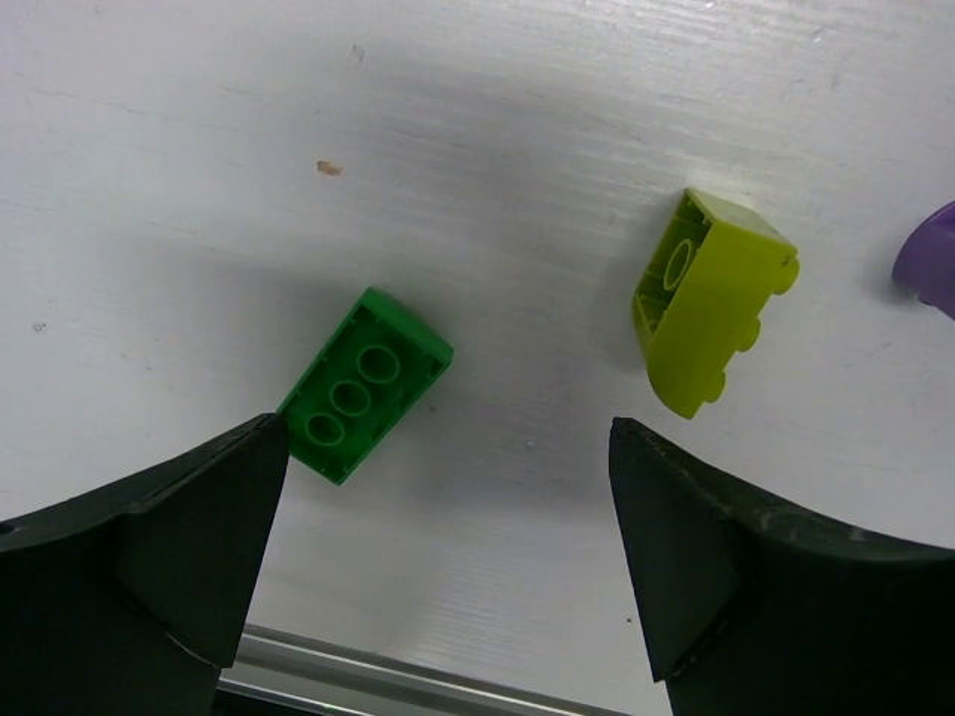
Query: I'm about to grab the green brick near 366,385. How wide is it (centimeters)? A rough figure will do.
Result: Roughly 3cm.
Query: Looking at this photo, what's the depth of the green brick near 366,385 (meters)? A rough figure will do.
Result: Roughly 0.18m.
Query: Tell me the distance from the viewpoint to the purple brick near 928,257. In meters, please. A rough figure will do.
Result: Roughly 0.14m.
